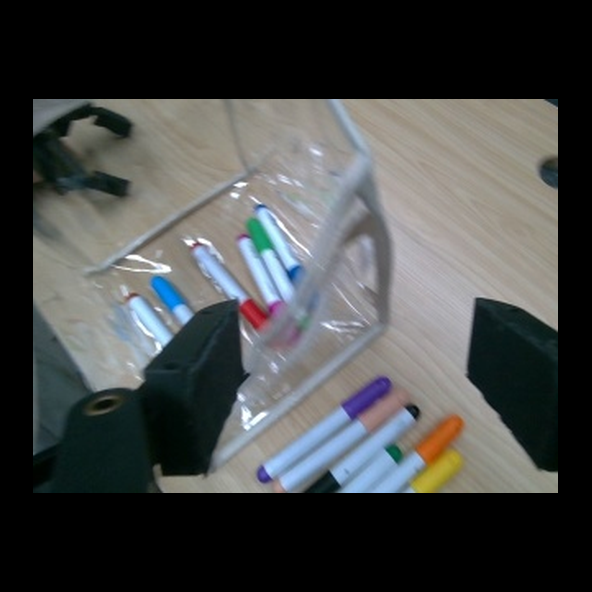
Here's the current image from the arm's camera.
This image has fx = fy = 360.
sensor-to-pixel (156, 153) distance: 456 mm
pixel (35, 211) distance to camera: 440 mm
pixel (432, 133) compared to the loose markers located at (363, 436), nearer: The loose markers located at (363, 436)
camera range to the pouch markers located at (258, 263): 363 mm
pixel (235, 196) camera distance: 415 mm
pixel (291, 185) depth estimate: 413 mm
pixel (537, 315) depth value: 322 mm
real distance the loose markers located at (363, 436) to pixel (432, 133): 356 mm
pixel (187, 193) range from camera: 426 mm
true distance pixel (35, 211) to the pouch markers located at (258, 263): 285 mm
